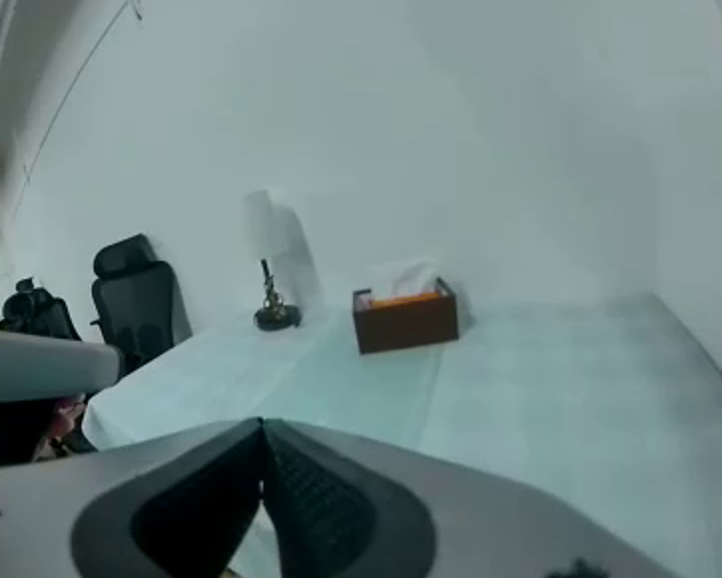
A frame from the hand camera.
Question: is the tissue box near (403, 315) closer than 0.98 meters to the camera
Answer: Yes.

Question: If you measured straight from the point at (64, 164) to the tissue box near (403, 315) with a ruler, what would you get?
Answer: 2.184 meters.

Question: Does the point at (104, 242) lie farther from the camera than the point at (156, 124)?
Answer: Yes.

Question: How far away from the viewer does the point at (110, 377) sit?
Answer: 0.119 meters.

Question: Work out which of the point at (4, 138) and the point at (270, 158) is closer to the camera.
Answer: The point at (270, 158).

Question: I'm trying to tell which is farther from the camera, the point at (64, 164) or the point at (32, 375).
Answer: The point at (64, 164).

Question: Straight-line distance, the point at (270, 158) to the point at (110, 377)?
Answer: 0.805 meters.

